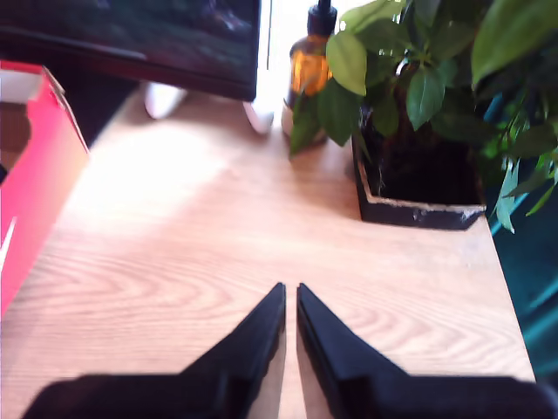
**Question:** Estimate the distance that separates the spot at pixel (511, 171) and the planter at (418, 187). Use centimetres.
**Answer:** 9.5

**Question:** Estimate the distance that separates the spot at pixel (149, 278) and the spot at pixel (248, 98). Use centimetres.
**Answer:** 18.7

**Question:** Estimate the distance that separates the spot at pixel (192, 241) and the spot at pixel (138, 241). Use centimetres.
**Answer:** 5.1

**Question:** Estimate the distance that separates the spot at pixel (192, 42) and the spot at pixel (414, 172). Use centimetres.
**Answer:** 27.8

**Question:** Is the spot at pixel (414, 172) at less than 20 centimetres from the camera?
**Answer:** no

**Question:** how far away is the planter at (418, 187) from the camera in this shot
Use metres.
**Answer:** 0.452

